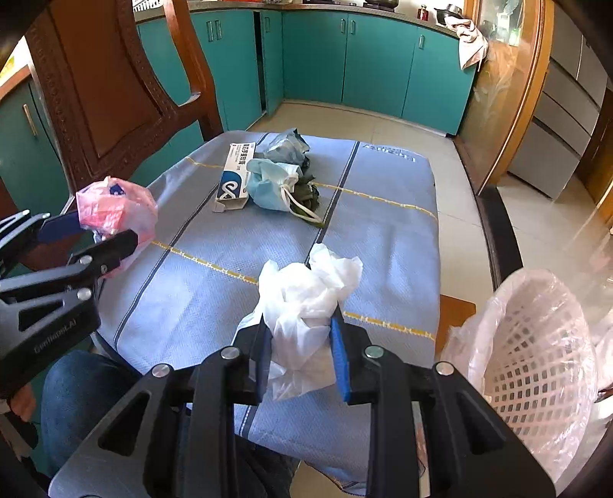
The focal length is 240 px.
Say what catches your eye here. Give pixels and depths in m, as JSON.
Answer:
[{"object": "blue cloth", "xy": [382, 237], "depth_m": 0.246}]

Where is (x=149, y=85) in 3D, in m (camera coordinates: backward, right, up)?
(-0.220, -0.219, 0.232)

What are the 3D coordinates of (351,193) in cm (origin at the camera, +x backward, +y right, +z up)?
(-28.9, 6.1, 7.0)

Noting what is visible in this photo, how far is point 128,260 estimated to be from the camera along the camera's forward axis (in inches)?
4.83

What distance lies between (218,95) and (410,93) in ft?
3.82

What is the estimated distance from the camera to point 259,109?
1.21 metres

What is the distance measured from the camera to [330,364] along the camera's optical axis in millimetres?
111

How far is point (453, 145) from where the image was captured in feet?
4.16

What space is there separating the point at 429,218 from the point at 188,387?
11.46 inches

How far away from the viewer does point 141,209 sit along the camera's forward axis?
5.15 inches

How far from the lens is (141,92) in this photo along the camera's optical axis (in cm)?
21.6

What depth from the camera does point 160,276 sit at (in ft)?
0.74

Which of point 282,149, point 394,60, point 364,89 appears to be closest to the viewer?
point 282,149

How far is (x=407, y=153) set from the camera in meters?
0.35

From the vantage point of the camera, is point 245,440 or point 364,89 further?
point 364,89

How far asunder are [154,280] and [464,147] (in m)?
1.66

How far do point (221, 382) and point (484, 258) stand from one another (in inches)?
40.51

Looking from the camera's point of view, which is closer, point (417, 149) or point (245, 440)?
point (245, 440)
